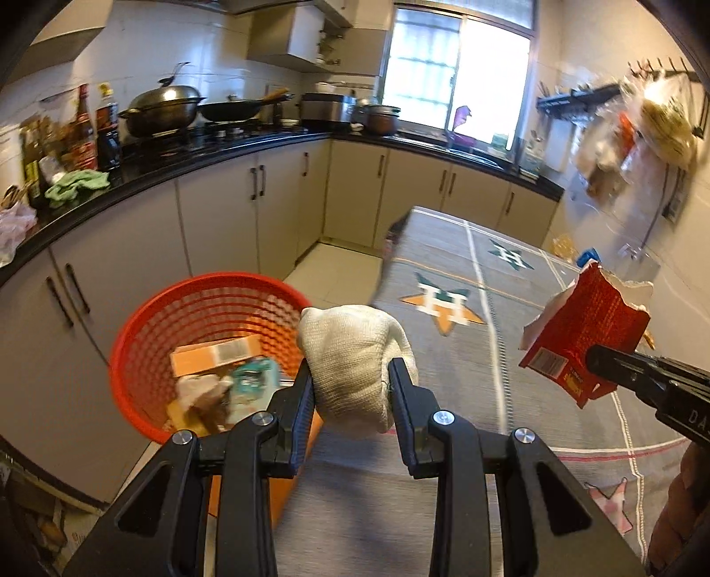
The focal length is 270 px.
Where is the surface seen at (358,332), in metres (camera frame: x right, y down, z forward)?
(0.002, 0.014, 0.102)

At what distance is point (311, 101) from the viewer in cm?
132.5

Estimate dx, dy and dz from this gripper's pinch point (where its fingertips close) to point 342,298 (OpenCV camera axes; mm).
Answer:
(-55, -15, 1293)

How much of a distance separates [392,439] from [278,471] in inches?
5.01

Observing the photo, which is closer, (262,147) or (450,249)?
(450,249)

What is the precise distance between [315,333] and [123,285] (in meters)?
0.669

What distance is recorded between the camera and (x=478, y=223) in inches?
57.61

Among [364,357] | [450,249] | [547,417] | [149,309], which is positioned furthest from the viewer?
[450,249]

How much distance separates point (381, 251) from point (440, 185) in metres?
0.588

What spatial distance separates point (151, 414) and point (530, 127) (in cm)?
230.4

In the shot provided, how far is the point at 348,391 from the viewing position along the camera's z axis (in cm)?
9.5

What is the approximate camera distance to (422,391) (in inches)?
3.60

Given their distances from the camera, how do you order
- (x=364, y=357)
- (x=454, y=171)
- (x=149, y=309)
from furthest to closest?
(x=454, y=171), (x=149, y=309), (x=364, y=357)

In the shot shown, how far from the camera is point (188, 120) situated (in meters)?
0.683

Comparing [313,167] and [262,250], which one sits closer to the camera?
[262,250]

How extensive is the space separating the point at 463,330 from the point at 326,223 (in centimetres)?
162.4

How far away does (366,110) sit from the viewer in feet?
5.192

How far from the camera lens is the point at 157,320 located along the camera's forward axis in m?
0.242

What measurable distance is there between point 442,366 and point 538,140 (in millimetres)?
2010

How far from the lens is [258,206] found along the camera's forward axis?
3.282ft

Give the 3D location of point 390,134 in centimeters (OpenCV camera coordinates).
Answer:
(25.9, -111.5, 164.4)

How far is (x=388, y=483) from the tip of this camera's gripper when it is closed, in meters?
0.090

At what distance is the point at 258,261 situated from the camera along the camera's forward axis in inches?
45.31

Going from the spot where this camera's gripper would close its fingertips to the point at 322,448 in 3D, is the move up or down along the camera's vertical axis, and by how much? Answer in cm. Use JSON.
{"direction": "down", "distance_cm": 6.7}

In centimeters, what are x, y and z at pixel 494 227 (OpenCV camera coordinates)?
(84.4, -40.7, 143.9)

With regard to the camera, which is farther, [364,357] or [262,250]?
[262,250]

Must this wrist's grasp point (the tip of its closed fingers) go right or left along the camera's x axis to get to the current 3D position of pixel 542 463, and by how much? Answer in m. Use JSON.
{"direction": "right", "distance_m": 0.051}
